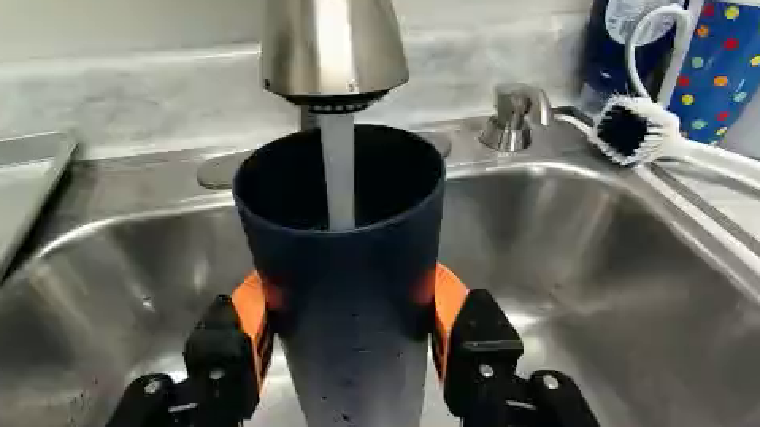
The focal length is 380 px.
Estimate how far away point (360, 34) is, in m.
0.12
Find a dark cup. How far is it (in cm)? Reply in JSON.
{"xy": [349, 292], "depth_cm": 11.1}
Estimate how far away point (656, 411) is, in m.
0.35
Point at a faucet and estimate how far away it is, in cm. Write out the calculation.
Position in the image: (521, 105)
Opposite edges: (507, 151), (529, 86)
Apparent size = √((529 - 507)² + (151 - 86)²) = 69 px
True size ≈ 6.8 cm
Distance from the camera = focal length × true size / apparent size = 380 × 6.8 / 69 = 37.4 cm
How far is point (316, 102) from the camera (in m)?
0.12
